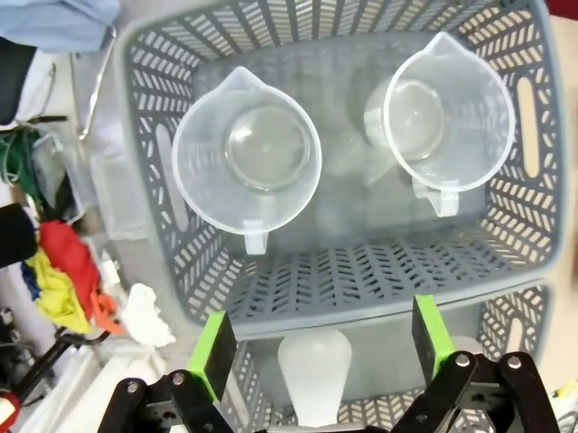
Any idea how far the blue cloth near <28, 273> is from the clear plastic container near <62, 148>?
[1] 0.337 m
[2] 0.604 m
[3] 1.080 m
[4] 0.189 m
2
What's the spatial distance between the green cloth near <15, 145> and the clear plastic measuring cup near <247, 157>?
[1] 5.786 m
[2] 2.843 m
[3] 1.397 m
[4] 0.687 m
3
